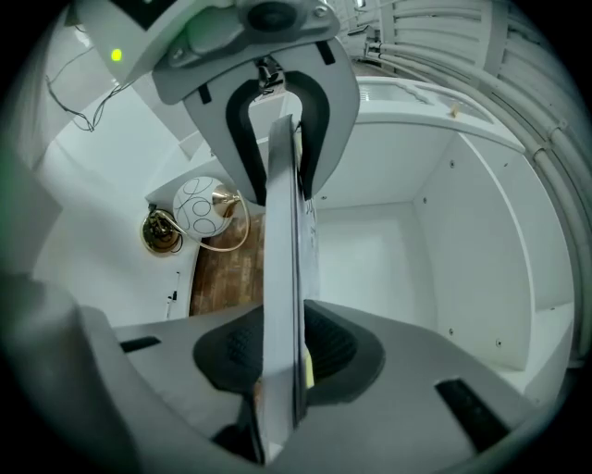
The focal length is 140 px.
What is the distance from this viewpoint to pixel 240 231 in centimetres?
53.3

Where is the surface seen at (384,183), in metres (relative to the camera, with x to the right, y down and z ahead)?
(0.211, -0.113, 0.286)

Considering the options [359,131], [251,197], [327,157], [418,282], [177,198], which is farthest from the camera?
[418,282]

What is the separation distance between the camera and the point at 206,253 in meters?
0.54

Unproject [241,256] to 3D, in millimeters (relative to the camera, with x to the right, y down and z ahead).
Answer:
(-191, 92, 486)

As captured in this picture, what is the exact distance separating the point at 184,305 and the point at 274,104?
721 mm

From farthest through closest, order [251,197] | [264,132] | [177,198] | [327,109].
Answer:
[264,132]
[177,198]
[251,197]
[327,109]

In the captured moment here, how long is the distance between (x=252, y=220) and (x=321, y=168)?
47.9cm

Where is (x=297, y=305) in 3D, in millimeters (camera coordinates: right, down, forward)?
(2, 45, 79)

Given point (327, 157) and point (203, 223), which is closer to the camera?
point (327, 157)

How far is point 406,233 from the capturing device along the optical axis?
0.31m

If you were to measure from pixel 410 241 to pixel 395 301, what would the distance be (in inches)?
6.23

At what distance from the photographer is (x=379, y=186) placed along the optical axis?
0.30 metres

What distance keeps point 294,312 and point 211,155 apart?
0.44m

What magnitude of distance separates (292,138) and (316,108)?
0.174ft

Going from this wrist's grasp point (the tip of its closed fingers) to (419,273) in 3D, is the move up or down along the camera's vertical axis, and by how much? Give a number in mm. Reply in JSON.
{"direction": "down", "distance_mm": 50}

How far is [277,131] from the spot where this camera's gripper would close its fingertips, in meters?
0.16

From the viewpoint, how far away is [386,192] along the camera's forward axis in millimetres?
313

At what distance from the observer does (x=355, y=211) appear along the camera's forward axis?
0.38 m

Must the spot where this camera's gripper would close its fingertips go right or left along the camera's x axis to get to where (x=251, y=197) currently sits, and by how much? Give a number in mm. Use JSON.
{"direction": "left", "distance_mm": 29}

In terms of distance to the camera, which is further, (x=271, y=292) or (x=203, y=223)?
(x=203, y=223)

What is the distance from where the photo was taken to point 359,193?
32.9cm

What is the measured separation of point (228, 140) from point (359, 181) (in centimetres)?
29.0

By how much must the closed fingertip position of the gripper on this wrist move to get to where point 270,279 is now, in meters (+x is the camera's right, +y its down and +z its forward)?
(-0.009, -0.022, -0.019)

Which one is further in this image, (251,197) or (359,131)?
(359,131)

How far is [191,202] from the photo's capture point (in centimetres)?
21.2

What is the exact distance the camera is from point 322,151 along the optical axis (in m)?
0.08
